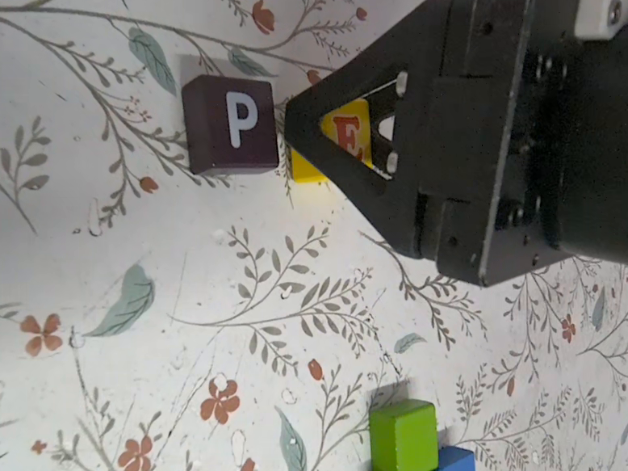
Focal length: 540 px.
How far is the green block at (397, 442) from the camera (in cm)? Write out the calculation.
Real span ≈ 3.4 cm
Endpoints: (370, 445), (438, 439)
Span in pixels = √((438 - 370)² + (445 - 439)²) = 68 px
Depth = focal length × real span / span in pixels = 540 × 3.4 / 68 = 27.0 cm
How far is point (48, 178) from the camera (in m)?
0.170
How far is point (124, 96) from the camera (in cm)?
18.5
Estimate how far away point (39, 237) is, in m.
0.168
